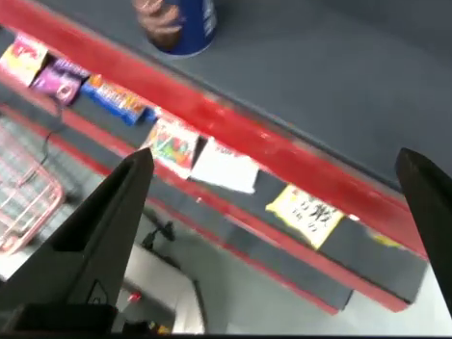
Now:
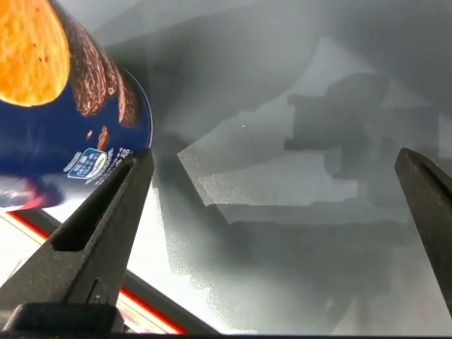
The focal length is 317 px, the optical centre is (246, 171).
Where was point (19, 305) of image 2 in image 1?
on the gripper
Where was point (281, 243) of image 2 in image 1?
[274, 59]
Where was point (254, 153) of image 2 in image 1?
[258, 25]
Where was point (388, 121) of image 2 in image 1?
[322, 11]
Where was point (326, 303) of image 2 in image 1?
[299, 83]
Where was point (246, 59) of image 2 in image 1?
out of view
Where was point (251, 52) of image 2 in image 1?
out of view
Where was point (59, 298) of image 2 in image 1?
on the gripper
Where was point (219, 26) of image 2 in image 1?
out of view
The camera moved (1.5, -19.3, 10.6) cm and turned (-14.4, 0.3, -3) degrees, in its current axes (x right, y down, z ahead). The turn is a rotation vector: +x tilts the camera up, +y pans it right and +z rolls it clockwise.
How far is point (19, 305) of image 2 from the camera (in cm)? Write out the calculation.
In image 1: it moves with the camera, so can't triangulate
Depth by eye ≈ 6.5 cm
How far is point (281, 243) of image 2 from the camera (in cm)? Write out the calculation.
In image 1: (274, 59)
Lens distortion: small
Corrected for the turn = (274, 59) rotated by (14.4, -0.3, 3) degrees = (285, -40)
Disparity in y = -40 - 243 = -283 px
Pixels from centre = -40 - 171 = -211 px
Depth = (focal length × move down - pixels from centre × move ahead) / disparity = (317 × (-19.3) - (-211) × 10.6) / (-283) = (-6118.1 - (-2236.6)) / (-283) = -3881.5 / (-283) = 13.7 cm
